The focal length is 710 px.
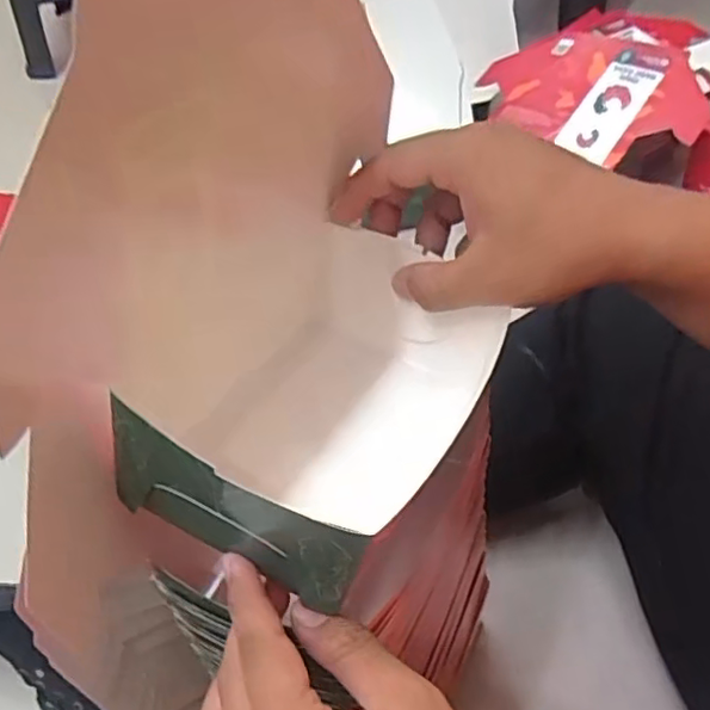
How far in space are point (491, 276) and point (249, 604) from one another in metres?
0.192

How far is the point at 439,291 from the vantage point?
0.379m

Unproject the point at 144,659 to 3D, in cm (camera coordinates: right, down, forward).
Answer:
(-10.7, 15.8, 33.7)

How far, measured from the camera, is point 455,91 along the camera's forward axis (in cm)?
127.0

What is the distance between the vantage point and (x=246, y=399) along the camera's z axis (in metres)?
0.418

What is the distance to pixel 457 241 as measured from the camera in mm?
417

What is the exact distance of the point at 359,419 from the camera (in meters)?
0.423

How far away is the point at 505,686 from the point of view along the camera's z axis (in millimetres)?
510

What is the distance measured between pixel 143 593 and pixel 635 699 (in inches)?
15.30

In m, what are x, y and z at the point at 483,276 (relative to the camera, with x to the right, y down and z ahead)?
(0.061, -0.030, 0.359)

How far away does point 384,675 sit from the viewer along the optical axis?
0.249 metres

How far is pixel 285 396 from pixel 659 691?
36.6 cm

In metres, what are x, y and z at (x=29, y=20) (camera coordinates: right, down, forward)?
(-0.594, -0.566, 1.497)

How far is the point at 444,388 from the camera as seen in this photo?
1.380ft

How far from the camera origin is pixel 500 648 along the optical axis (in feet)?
1.737
